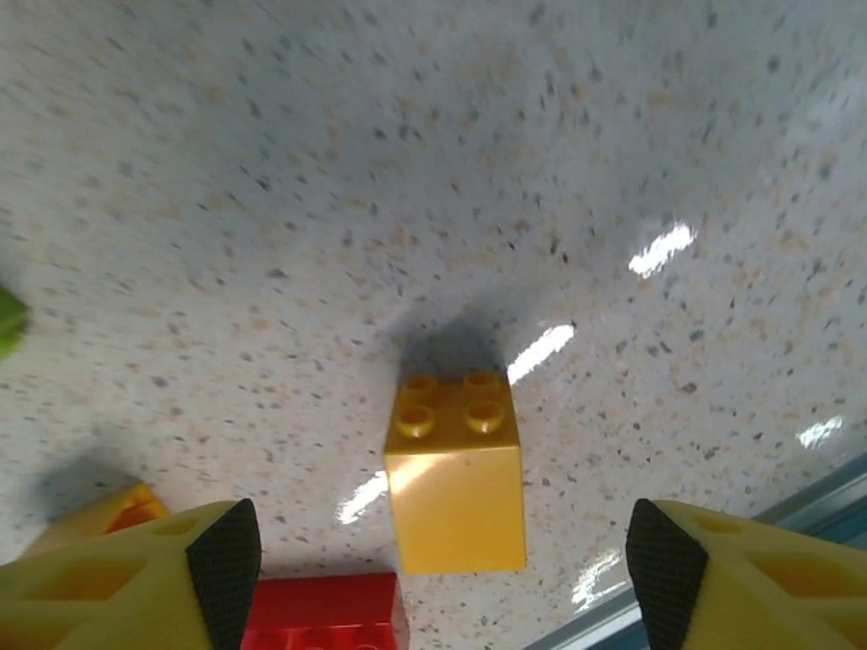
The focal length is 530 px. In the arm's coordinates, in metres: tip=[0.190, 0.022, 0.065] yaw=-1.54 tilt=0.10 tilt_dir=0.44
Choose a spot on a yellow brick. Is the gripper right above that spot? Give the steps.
Yellow brick: pixel (457, 474)
Going straight down, the gripper lands at: (447, 431)
Offset right in the picture: about 0.002 m
Offset up in the picture: about -0.009 m
Picture right, in the arm's axes = (cos(yaw), sin(yaw)) = (cos(-1.54), sin(-1.54)) = (0.031, -1.000)
Picture up, in the arm's axes = (-sin(yaw), cos(yaw)) = (1.000, 0.031)
Move = offset right * picture right + offset up * picture up = 0.002 * (0.031, -1.000) + (-0.009) * (1.000, 0.031) = (-0.009, -0.002) m
Goal = tip + move = (0.190, 0.022) + (-0.009, -0.002) = (0.181, 0.020) m
Length of the move = sqrt((-0.009)^2 + (-0.002)^2) = 0.009 m
Lined up (within 0.02 m)? 0.009 < 0.02, so yes
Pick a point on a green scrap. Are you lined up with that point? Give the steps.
Green scrap: pixel (7, 318)
Going straight down, the gripper lands at: (447, 431)
Offset right in the picture: about -0.119 m
Offset up in the picture: about 0.020 m
Picture right, in the arm's axes = (cos(yaw), sin(yaw)) = (cos(-1.54), sin(-1.54)) = (0.031, -1.000)
Picture up, in the arm's axes = (-sin(yaw), cos(yaw)) = (1.000, 0.031)
Move = offset right * picture right + offset up * picture up = -0.119 * (0.031, -1.000) + 0.020 * (1.000, 0.031) = (0.016, 0.120) m
Goal = tip + move = (0.190, 0.022) + (0.016, 0.120) = (0.206, 0.142) m
Length of the move = sqrt(0.016^2 + 0.120^2) = 0.121 m
Lined up (within 0.02 m)? 0.121 >= 0.02, so no
